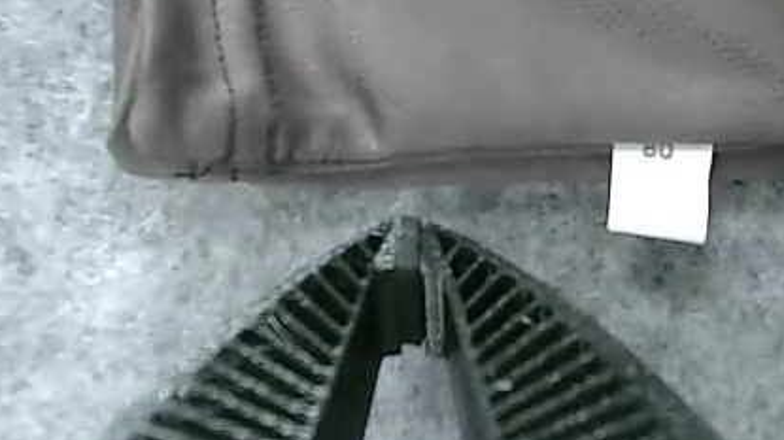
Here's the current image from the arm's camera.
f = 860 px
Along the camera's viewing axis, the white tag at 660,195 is 12.5 cm out.
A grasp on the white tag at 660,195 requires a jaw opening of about 1.4 cm.
